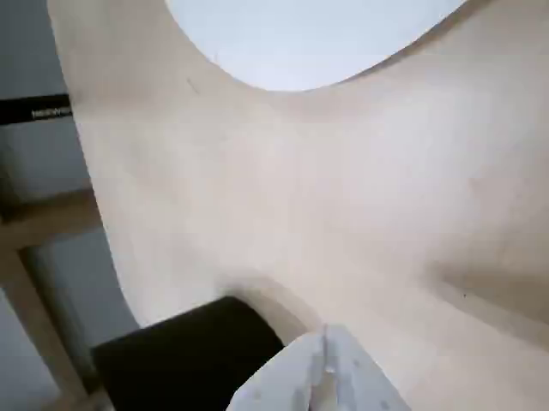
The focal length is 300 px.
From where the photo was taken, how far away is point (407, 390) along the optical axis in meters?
0.140

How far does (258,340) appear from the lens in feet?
0.629

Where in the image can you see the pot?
(189,359)
